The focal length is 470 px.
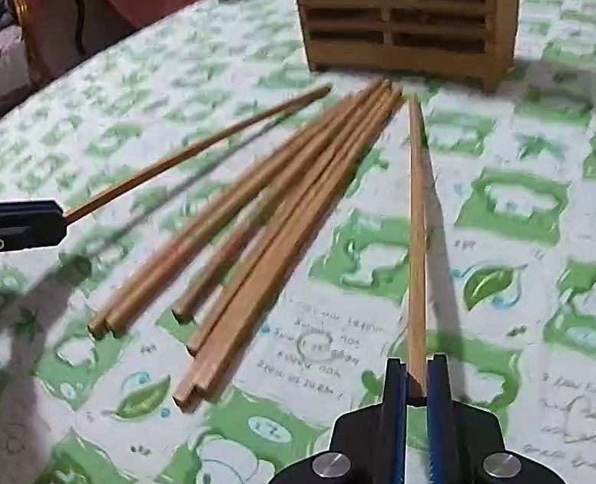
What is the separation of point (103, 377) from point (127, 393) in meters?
0.02

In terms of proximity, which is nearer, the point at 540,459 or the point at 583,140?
the point at 540,459

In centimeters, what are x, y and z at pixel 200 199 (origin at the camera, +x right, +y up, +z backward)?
(-5.2, 2.2, -24.8)

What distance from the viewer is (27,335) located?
8.06 inches

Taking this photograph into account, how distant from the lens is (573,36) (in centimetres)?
30.7

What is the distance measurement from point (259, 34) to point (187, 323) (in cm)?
33.7

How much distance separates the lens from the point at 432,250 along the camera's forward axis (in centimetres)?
18.2

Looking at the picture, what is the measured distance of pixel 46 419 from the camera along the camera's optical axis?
166mm

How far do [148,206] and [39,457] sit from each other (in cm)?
14.5

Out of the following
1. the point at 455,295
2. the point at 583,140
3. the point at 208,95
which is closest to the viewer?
the point at 455,295

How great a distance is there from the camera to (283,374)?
0.16 metres

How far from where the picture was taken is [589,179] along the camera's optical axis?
0.19 m

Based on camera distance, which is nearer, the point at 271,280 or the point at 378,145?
the point at 271,280

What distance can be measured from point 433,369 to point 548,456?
48 mm

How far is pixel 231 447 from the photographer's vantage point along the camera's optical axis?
142 mm

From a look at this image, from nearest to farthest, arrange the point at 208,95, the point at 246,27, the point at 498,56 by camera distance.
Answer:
the point at 498,56 → the point at 208,95 → the point at 246,27

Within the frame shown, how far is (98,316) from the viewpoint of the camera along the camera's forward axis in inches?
7.73

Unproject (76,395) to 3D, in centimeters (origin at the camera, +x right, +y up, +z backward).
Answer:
(-9.4, -6.0, -17.2)

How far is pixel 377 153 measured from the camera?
239 mm

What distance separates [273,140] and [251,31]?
0.23 m

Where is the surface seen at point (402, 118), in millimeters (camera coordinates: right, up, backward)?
(58, 71, -259)

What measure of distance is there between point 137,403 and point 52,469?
46 millimetres

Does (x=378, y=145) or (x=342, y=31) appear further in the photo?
(x=342, y=31)
